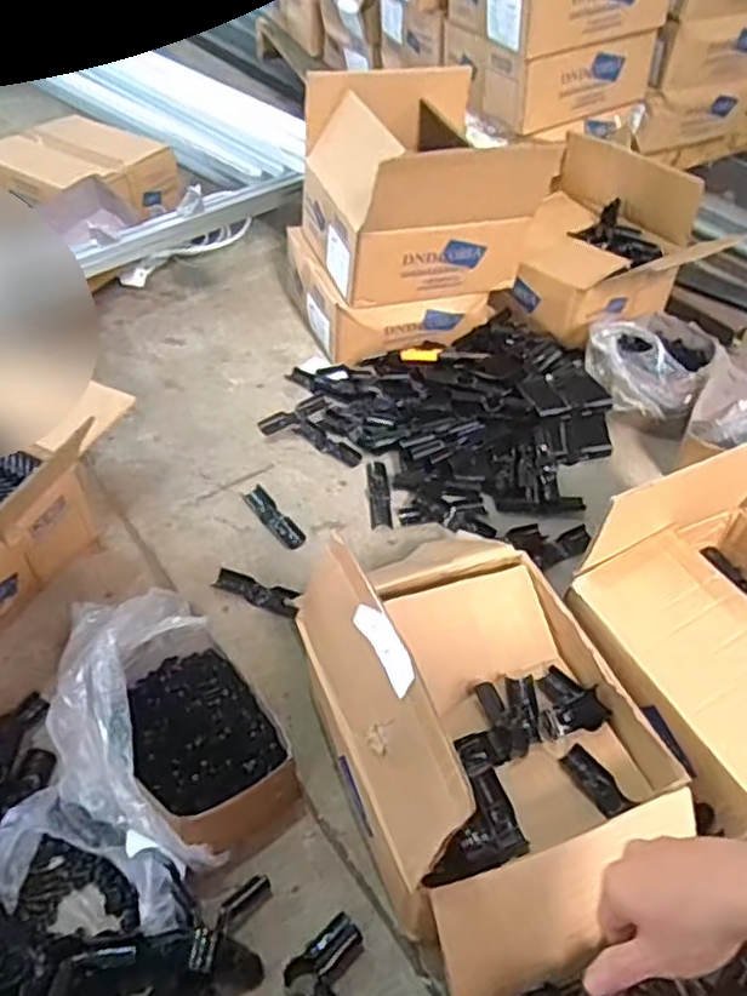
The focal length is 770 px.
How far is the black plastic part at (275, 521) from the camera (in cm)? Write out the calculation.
Endpoints: (249, 491), (300, 548)
Physical size ≈ 11.0 cm
Size in pixels = √((300 − 249)² + (548 − 491)²) = 76 px
Distance from the camera = focal length × physical size ÷ size in pixels = 770 × 11.0 ÷ 76 = 111.4 cm
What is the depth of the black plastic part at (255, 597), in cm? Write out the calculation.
Endpoints: (214, 581), (297, 610)
Physical size ≈ 11.6 cm
Size in pixels = √((297 − 214)² + (610 − 581)²) = 88 px
Distance from the camera = focal length × physical size ÷ size in pixels = 770 × 11.6 ÷ 88 = 101.5 cm
